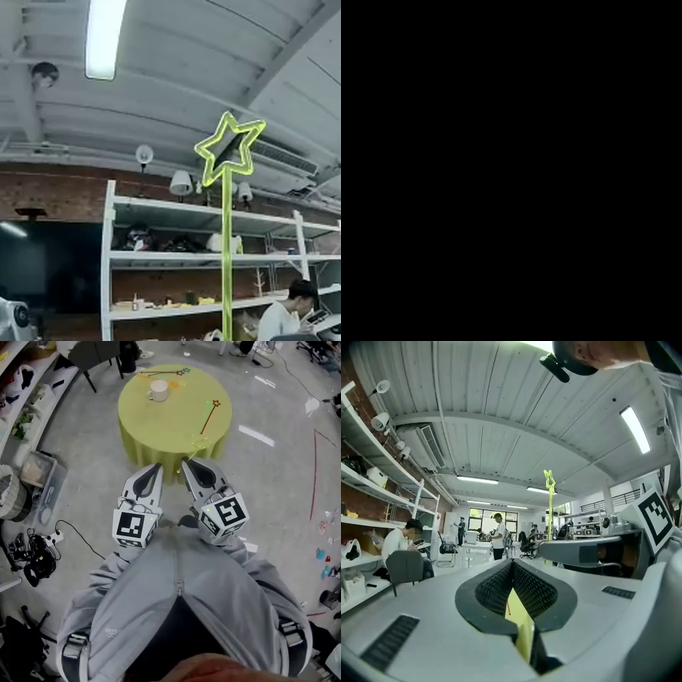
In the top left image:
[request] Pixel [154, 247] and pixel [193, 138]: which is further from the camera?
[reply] Pixel [193, 138].
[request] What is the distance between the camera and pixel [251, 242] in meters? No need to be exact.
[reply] 2.6 m.
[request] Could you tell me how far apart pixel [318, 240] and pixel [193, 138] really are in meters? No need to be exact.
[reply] 2.7 m.
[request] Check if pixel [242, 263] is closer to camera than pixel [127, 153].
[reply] Yep.
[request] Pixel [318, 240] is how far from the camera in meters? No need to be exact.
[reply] 2.8 m.
